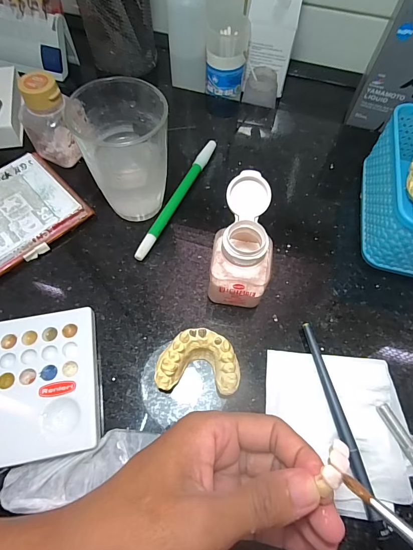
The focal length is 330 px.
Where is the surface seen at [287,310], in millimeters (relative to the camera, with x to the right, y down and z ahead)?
(63, 28, 258)

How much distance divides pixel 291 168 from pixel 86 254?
21.0 cm

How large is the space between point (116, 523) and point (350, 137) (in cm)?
37.9

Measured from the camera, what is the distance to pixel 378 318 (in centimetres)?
25.8

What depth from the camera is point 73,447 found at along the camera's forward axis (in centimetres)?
20.2

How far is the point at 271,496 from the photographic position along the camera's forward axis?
0.147 metres

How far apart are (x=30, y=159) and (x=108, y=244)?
0.113 m

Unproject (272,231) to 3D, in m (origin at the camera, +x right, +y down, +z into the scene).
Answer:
(0.058, -0.038, 0.291)

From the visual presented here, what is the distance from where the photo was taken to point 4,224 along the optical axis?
268mm

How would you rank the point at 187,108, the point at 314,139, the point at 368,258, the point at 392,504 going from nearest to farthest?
the point at 392,504 → the point at 368,258 → the point at 314,139 → the point at 187,108

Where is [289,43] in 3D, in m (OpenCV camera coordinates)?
(0.087, -0.240, 0.344)

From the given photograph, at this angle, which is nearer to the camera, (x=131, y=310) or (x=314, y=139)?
(x=131, y=310)

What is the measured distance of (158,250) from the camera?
279mm

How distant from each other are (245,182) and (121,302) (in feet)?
0.423

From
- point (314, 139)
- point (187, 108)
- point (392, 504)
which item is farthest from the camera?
point (187, 108)

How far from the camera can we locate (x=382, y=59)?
30.0 cm

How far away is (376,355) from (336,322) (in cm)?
3.6

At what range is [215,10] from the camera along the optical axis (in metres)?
0.336

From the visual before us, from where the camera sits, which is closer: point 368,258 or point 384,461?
point 384,461

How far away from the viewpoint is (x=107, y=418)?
21.8cm

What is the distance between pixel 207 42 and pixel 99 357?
1.074ft

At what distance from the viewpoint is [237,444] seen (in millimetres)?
177

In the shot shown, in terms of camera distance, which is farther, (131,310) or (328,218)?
(328,218)
